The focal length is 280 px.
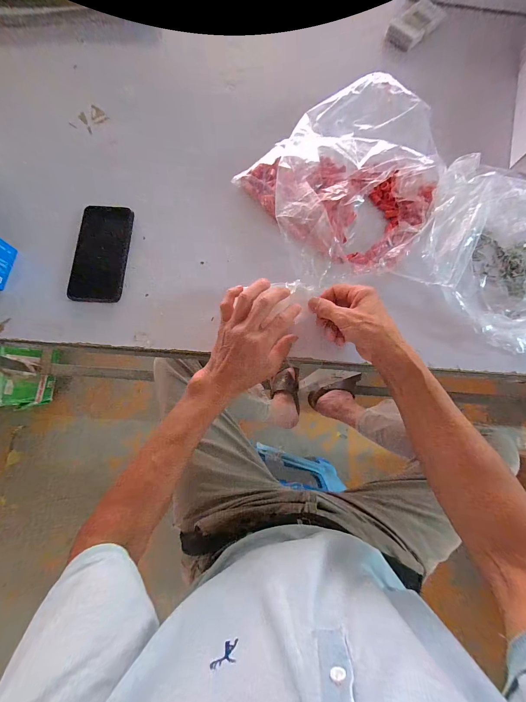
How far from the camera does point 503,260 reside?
1.496 ft

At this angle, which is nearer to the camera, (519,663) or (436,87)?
(519,663)

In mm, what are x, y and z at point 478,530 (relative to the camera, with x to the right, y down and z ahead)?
(218, 181, 287)

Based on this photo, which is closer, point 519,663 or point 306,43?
point 519,663

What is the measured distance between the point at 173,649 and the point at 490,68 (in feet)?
3.560

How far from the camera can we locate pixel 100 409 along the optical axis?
1242 millimetres

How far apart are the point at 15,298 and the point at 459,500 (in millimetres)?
711

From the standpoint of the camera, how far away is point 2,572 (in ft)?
3.766

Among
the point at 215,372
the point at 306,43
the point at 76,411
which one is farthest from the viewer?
the point at 76,411

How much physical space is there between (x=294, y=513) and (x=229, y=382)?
24.0cm

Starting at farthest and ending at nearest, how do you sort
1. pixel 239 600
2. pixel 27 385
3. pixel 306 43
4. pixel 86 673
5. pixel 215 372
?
pixel 27 385, pixel 306 43, pixel 215 372, pixel 239 600, pixel 86 673

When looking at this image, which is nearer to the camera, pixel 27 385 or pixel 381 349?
pixel 381 349

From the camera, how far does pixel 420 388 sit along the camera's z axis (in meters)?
0.322

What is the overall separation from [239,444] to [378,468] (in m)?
0.712

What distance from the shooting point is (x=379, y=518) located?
19.70 inches

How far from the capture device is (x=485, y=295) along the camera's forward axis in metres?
0.437

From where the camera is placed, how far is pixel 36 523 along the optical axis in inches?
47.96

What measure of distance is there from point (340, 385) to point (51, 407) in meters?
1.157

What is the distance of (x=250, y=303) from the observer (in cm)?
36.1

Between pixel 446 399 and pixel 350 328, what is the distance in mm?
132

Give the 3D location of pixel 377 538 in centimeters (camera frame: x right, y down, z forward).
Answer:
(18.0, 29.5, 44.8)

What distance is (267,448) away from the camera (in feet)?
3.030

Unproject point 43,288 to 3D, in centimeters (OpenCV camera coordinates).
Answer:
(-40.5, -11.5, 52.5)
